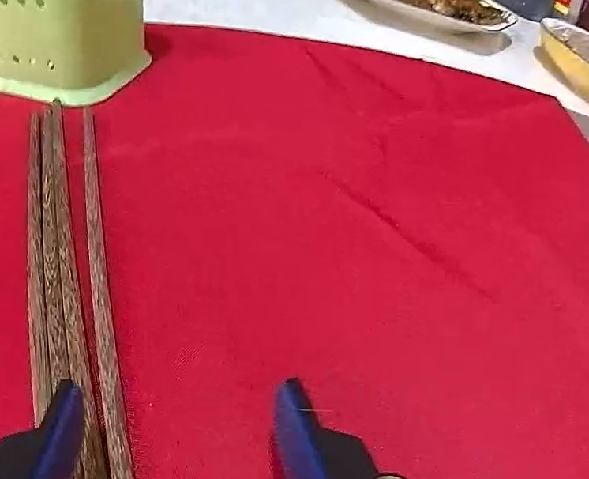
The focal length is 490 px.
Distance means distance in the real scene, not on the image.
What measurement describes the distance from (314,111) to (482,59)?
24.5 cm

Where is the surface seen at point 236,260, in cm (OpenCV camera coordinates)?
(-2.4, 0.9, 19.8)

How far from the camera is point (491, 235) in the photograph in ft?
0.788

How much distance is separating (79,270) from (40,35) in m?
0.151

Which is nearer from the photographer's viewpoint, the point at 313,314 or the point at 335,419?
the point at 335,419

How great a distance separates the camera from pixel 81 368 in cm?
14.8

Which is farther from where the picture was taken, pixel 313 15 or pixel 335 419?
pixel 313 15

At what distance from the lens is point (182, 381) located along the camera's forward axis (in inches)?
6.19

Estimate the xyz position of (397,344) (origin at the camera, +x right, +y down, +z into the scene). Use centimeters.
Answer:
(4.1, 3.9, 18.4)

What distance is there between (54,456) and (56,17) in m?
0.233

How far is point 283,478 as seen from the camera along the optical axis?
0.462 feet

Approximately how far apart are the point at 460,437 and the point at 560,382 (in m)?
0.062

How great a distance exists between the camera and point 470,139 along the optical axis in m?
0.301

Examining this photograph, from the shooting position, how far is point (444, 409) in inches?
6.61

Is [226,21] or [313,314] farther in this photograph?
[226,21]

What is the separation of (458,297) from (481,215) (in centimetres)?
6.3

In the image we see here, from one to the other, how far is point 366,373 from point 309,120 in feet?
0.524

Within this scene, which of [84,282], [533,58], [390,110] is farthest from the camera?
[533,58]

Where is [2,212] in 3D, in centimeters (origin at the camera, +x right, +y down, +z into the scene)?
(-13.2, -1.4, 19.4)

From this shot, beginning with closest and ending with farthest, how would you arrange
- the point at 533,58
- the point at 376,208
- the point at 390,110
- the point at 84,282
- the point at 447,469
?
the point at 447,469
the point at 84,282
the point at 376,208
the point at 390,110
the point at 533,58

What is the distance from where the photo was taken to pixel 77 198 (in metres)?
0.208

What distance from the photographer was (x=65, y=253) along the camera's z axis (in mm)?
179

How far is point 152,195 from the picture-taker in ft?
0.710
